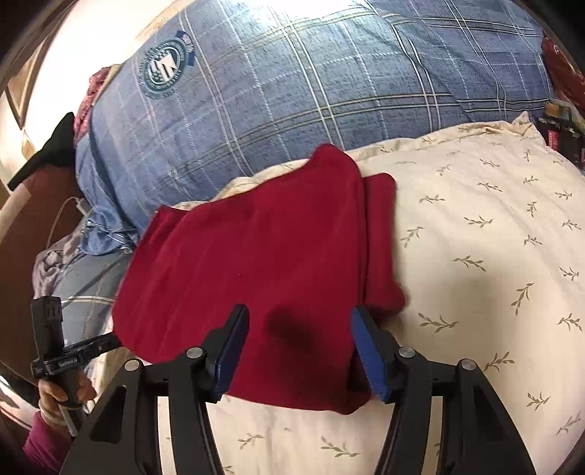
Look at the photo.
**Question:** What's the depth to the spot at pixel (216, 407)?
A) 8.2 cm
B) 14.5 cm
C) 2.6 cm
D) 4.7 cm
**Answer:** B)

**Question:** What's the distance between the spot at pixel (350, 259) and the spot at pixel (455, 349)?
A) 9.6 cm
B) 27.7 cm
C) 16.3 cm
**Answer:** A)

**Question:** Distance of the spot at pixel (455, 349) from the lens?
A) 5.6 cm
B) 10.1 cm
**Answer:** B)

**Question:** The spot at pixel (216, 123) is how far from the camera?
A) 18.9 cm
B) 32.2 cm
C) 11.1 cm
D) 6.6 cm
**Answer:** B)

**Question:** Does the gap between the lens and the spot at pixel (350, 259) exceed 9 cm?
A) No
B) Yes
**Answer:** B)

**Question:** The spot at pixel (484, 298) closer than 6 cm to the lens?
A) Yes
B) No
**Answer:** B)

